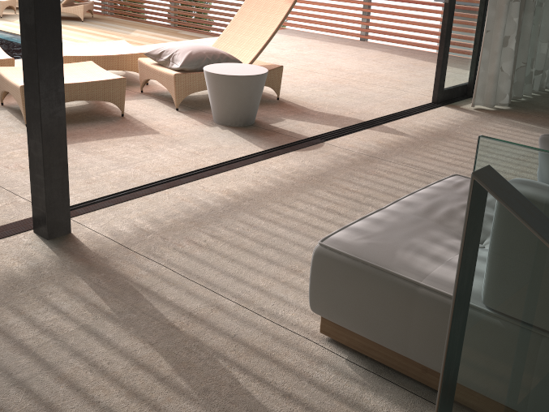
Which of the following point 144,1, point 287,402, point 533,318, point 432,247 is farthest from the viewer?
point 144,1

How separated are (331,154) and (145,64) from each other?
2.04m

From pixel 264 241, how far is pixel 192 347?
36.9 inches

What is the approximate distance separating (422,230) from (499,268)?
3.18ft

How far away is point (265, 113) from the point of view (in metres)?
5.59

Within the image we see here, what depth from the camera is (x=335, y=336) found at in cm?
253

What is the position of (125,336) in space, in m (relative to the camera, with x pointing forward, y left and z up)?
(2.51, 0.52, -0.45)

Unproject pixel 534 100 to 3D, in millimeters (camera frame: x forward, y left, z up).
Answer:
(6444, -2320, 946)

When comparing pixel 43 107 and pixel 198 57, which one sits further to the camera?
pixel 198 57

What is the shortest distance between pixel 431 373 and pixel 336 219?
1.40m

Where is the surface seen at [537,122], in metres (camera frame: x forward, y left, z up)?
(5.69, -2.07, 0.66)

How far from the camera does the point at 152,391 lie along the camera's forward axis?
7.32ft

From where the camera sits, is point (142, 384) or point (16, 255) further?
point (16, 255)

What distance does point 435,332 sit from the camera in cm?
219

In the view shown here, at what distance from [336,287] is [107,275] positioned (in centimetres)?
102

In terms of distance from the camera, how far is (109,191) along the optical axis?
12.6ft

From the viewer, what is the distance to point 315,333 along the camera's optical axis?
260 centimetres

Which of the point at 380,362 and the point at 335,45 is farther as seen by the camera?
the point at 335,45

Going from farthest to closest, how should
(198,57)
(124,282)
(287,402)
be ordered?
(198,57), (124,282), (287,402)

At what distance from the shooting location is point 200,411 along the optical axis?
7.07ft

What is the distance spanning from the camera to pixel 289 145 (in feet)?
15.6

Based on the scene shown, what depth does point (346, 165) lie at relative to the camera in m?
4.43

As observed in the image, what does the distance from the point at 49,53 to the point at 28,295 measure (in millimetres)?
994
